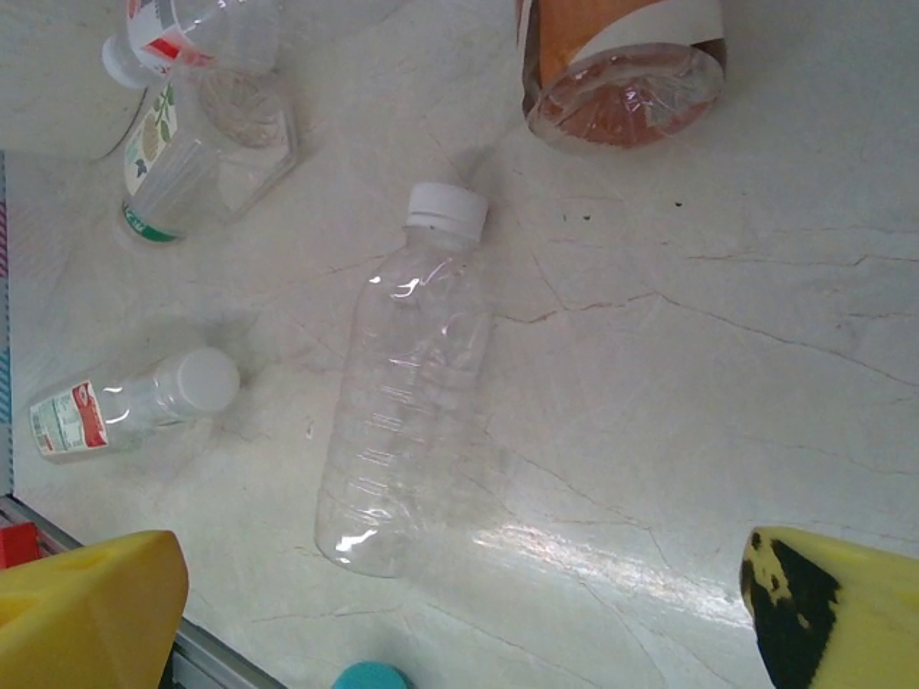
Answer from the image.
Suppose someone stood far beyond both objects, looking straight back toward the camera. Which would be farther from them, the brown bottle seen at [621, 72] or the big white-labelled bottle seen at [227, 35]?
the brown bottle
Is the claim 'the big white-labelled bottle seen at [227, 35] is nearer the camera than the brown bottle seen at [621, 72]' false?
yes
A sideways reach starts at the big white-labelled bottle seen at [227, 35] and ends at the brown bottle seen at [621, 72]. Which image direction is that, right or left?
right
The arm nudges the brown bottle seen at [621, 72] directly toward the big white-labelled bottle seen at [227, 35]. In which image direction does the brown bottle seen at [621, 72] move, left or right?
left
